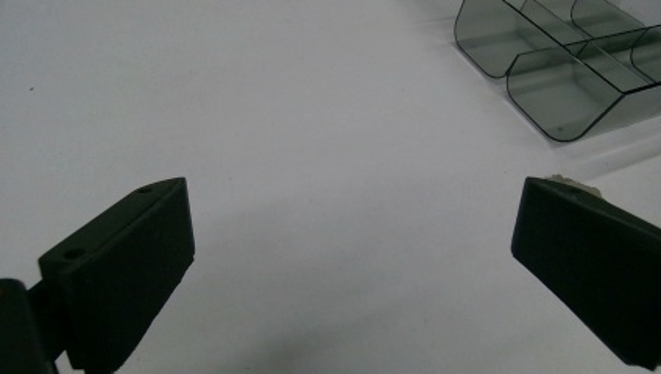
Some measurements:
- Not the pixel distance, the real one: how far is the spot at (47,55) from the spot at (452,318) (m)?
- It's about 0.272 m.
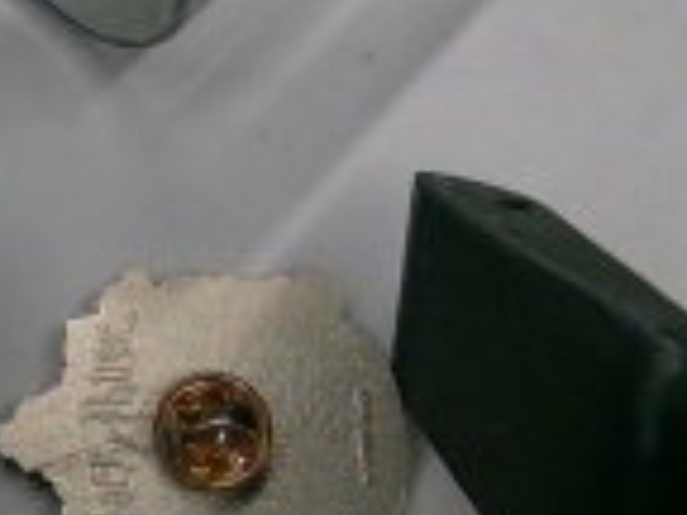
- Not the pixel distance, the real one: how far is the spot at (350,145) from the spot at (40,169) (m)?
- It's about 0.035 m.
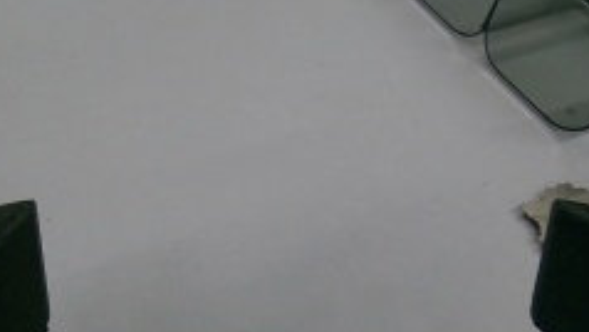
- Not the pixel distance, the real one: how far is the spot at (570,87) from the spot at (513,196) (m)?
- It's about 0.047 m.
